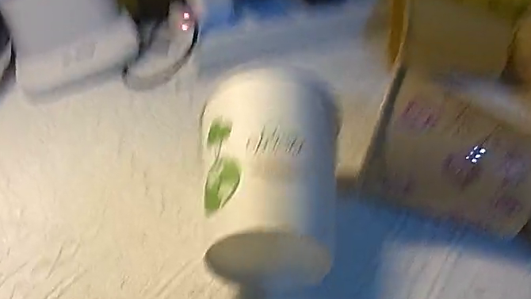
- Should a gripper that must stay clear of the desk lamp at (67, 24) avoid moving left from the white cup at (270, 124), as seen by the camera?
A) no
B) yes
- B)
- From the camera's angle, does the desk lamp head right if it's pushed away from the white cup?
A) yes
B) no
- B)
